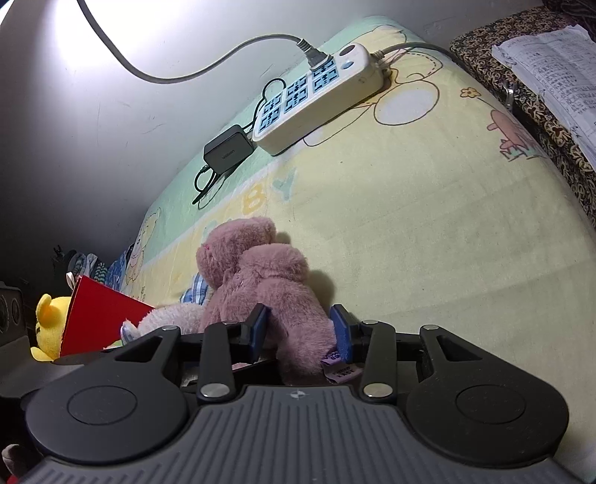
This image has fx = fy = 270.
How far is the red box seen at 97,317 from me, looking through this camera? In millimetres, please.
=> 255
I wonder if the surface at 293,271 is further away from the camera than the surface at 284,382.
=> Yes
Tell me which of the surface at 471,356 and the surface at 441,34 sits nearer to the lens.
=> surface at 471,356
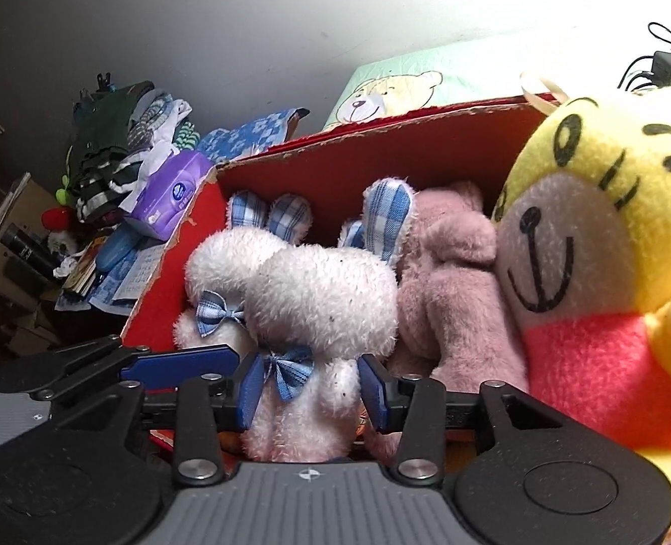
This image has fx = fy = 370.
How far is the red cardboard box seen at 159,288 from me, looking through this camera? In millimetres, please.
=> 225
I wonder if the surface at 320,415 is further away from the camera than the purple tissue pack seen at 169,192.
=> No
Tell me which of the yellow tiger seen at 612,242 and the mauve bear seen at 451,293 sits nearer to the lens.
=> yellow tiger
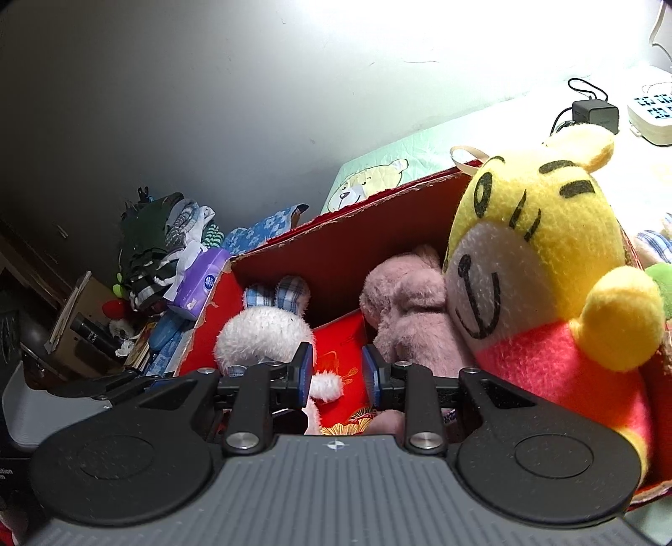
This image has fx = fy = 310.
How far is the surface at 384,307 from me, looking through this camera? In millimetres, please.
=> 209
I wonder if the surface at 392,313 is further away from the camera than the red box seen at 336,252.
=> No
Tell me which of the surface at 547,283 and the surface at 363,335 sits nearer to the lens.
=> surface at 547,283
